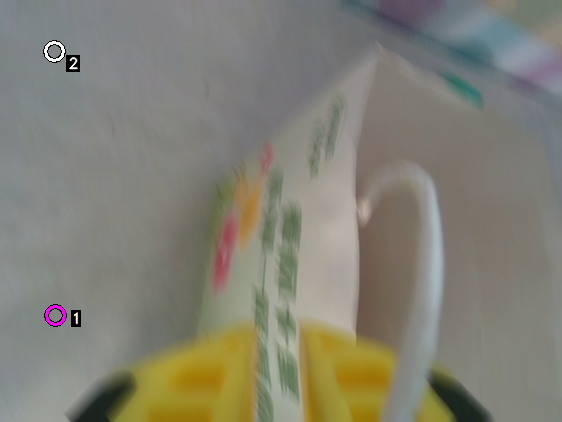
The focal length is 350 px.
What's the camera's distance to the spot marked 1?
298 mm.

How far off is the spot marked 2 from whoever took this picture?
328 mm.

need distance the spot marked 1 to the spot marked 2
247 mm.

